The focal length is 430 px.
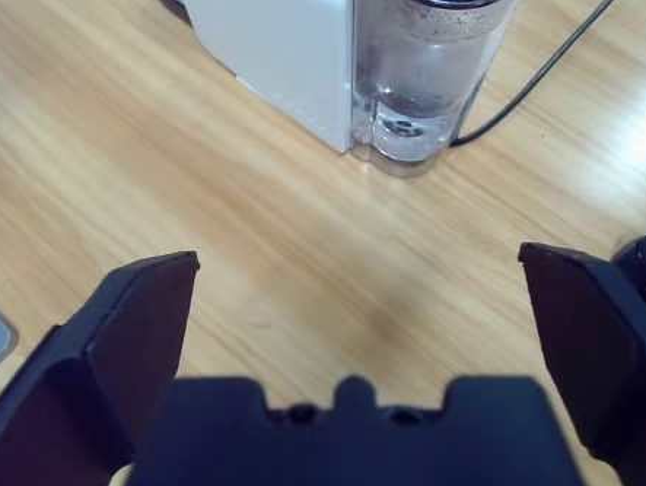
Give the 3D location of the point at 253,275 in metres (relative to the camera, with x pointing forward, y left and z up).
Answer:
(0.344, 0.055, -0.026)

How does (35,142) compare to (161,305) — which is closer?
(161,305)

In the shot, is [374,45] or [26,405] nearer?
[26,405]

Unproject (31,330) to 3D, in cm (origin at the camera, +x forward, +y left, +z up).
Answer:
(33.5, 21.8, -6.6)

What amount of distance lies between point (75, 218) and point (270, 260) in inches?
6.46

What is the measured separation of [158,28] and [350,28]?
0.864 ft

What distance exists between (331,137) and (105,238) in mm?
201

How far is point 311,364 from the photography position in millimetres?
316

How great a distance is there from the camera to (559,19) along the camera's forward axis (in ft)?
1.406

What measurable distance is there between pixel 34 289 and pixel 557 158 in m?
0.443

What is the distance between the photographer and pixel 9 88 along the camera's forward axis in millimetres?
422

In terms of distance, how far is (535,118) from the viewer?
38.8 centimetres

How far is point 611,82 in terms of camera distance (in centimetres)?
40.0

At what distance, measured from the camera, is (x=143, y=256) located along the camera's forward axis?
35.1 cm

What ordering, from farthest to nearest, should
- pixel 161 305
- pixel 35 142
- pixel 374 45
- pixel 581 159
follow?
1. pixel 35 142
2. pixel 581 159
3. pixel 374 45
4. pixel 161 305

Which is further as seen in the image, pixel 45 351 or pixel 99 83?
pixel 99 83

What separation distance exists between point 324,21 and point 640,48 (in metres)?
0.347

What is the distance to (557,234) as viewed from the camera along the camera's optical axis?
0.347m

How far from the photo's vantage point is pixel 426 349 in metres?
0.317

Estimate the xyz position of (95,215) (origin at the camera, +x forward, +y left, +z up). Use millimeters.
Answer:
(369, 185, 22)

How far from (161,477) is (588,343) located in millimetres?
84

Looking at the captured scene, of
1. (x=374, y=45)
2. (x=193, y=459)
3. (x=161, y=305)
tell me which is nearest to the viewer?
(x=193, y=459)

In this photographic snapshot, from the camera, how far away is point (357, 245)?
351 mm
